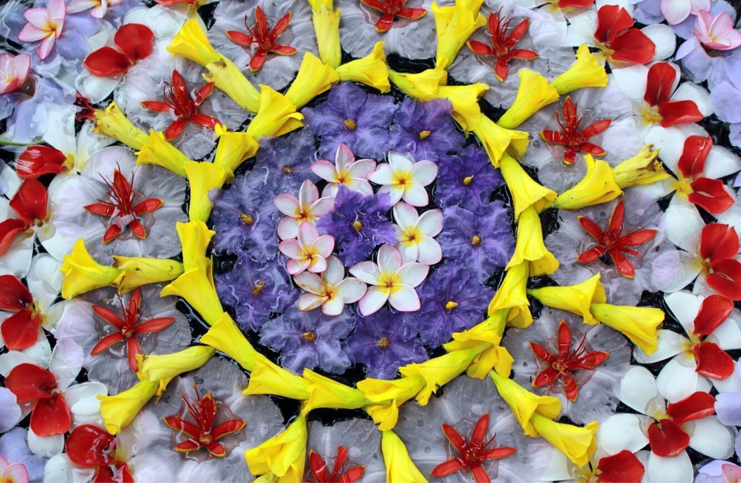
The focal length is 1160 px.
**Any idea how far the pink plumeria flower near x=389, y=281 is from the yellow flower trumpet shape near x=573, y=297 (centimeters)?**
14.9

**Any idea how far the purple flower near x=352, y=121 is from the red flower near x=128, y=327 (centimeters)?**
25.1

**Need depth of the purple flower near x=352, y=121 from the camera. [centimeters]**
97.5

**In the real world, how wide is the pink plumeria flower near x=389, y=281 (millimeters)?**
61

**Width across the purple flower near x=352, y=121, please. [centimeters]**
7.1

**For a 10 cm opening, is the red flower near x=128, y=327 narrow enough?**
yes

